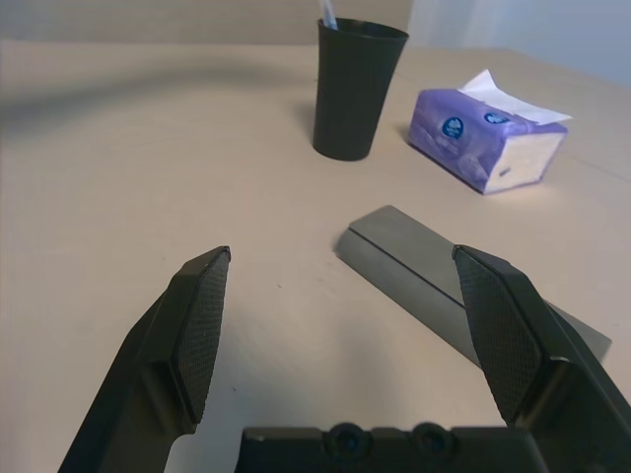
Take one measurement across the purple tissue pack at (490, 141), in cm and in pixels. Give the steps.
Actual span ≈ 14.4 cm
Endpoints: (414, 112), (549, 164)
Span in the image = √((549 − 414)² + (164 − 112)²) = 145 px
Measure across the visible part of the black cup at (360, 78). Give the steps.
Actual span ≈ 12.6 cm
Endpoints: (357, 159), (363, 22)
Span in the image = √((363 − 357)² + (159 − 22)²) = 137 px
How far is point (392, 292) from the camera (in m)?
0.247
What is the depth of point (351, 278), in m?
0.262
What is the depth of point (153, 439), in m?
0.078
